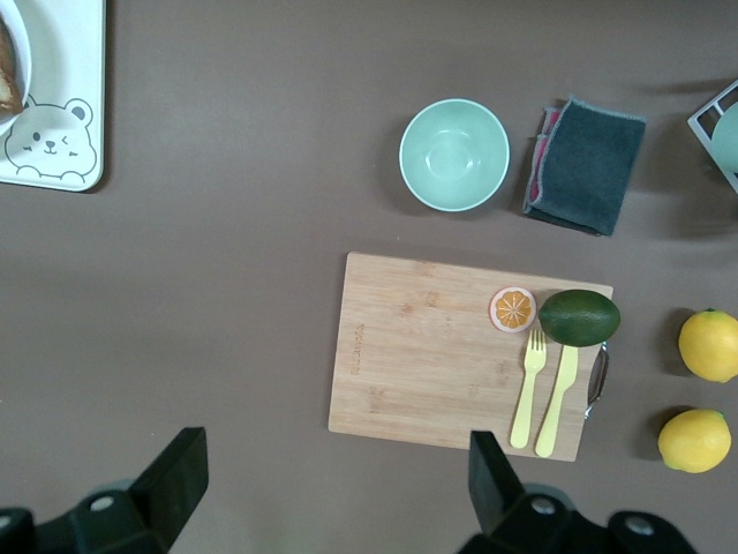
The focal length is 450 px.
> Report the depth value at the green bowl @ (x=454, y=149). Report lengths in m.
0.523 metres.
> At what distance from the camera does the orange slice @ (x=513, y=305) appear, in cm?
54.6 centimetres.
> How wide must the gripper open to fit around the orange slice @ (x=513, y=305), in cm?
5.6 centimetres.
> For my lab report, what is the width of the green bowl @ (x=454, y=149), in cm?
12.0 centimetres.
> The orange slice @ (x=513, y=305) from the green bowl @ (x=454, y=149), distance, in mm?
201 millimetres.
